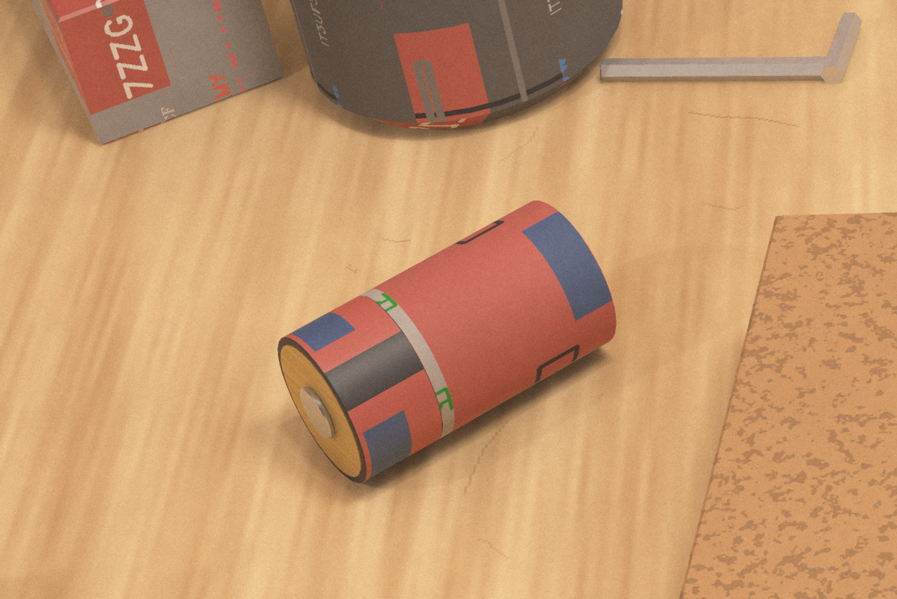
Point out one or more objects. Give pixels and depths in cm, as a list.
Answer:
- hex key (742, 66): 66.0 cm

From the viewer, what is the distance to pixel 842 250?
1.784 feet

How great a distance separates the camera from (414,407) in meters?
0.563

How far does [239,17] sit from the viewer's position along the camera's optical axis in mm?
694

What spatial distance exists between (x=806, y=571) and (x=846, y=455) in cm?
2.9

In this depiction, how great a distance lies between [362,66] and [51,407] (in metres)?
0.110

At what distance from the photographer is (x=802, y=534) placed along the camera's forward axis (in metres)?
0.484

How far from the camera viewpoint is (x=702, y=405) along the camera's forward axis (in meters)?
0.574

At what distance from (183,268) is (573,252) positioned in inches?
4.51

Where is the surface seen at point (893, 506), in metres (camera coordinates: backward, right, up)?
(-0.485, 0.075, -0.035)

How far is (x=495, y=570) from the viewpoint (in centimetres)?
54.9

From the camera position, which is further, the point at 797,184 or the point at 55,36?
the point at 55,36

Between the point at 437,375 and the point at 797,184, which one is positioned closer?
the point at 437,375

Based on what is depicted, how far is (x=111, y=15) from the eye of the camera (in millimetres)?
682

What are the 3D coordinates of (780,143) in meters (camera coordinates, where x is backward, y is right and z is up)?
(-0.640, 0.074, 0.035)

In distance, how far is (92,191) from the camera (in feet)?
2.248

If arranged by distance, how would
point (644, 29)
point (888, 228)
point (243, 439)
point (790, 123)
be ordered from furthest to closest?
point (644, 29) > point (790, 123) > point (243, 439) > point (888, 228)
